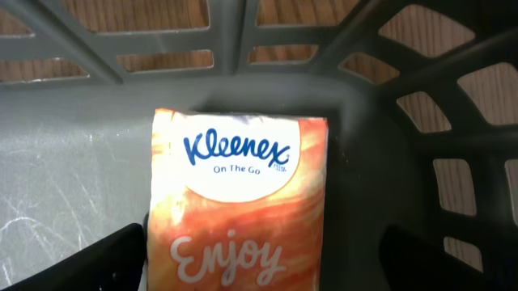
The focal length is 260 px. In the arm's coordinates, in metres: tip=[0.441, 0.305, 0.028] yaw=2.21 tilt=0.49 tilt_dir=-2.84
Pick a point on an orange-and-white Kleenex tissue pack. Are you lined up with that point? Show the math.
Orange-and-white Kleenex tissue pack: at (236, 213)
Spot straight below the gripper: (258, 238)
Error right in the image ~ -0.009 m
Error up in the image ~ 0.014 m
Image right, in the arm's axes = (cos(yaw), sin(yaw)) = (cos(2.21), sin(2.21)) = (-0.597, 0.803)
Image up, in the arm's axes = (-sin(yaw), cos(yaw)) = (-0.803, -0.597)
Move = error right * image right + error up * image up = -0.009 * (-0.597, 0.803) + 0.014 * (-0.803, -0.597) = (-0.006, -0.016) m
New position = tip + move = (0.441, 0.305) + (-0.006, -0.016) = (0.435, 0.289) m
Distance to move = sqrt((-0.006)**2 + (-0.016)**2) = 0.017 m
Lined up (within 0.02 m)? 0.017 < 0.02, so yes
